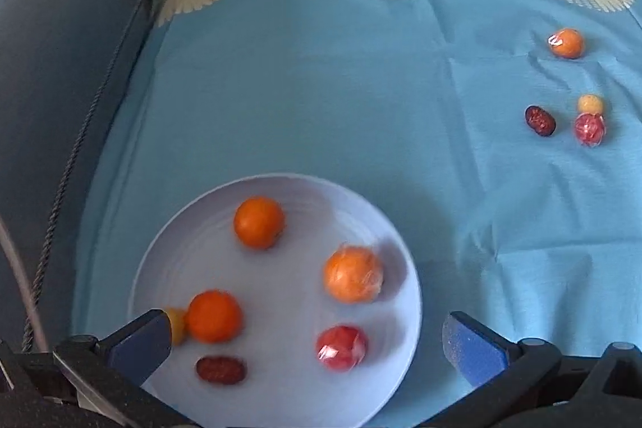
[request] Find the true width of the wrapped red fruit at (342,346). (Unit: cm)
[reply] 3.3 centimetres or so.
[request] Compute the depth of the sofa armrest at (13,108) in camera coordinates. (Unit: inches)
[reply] Looks like 10.4 inches.
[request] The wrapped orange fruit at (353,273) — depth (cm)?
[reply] It's roughly 26.6 centimetres from the lens.
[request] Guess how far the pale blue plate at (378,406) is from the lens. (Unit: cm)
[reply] I'd say 23.0 centimetres.
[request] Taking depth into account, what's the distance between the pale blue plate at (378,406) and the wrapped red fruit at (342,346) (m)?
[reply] Straight line: 0.044 metres.
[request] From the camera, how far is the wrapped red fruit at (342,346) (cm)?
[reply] 25.1 centimetres or so.
